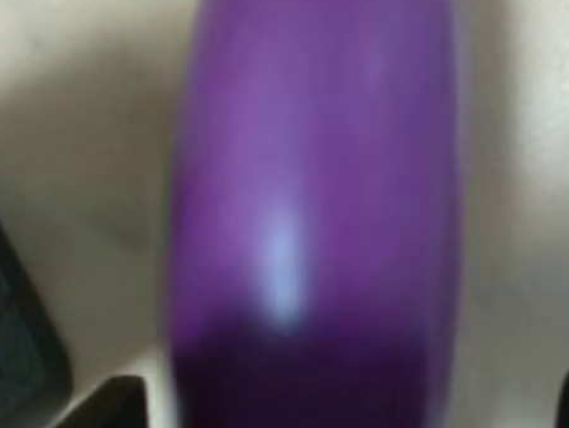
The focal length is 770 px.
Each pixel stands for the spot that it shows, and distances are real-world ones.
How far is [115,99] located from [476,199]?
7.7 centimetres

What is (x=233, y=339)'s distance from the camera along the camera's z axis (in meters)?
0.12

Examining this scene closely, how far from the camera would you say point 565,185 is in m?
0.15

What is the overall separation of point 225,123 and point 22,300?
65 mm

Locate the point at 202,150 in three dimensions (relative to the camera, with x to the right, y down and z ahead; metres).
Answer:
(-0.013, -0.010, 0.121)

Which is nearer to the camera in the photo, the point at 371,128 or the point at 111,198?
the point at 371,128

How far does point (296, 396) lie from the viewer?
113 millimetres

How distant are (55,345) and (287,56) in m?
0.08

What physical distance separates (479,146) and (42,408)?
10.0 cm

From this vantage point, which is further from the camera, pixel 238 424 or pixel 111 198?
pixel 111 198

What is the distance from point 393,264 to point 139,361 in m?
0.07

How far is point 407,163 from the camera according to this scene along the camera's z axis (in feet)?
0.38

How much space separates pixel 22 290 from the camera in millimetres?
157

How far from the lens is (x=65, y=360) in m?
0.16

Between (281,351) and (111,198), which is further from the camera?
(111,198)

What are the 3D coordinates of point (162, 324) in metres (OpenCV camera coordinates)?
(-0.026, 0.023, 0.163)

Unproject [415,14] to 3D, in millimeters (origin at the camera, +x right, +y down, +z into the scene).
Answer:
(20, -31, 119)

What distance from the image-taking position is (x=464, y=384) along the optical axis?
0.526 feet

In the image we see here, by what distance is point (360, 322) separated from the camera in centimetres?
11.3

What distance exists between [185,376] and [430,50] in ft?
0.21

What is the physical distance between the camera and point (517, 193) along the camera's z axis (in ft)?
0.51
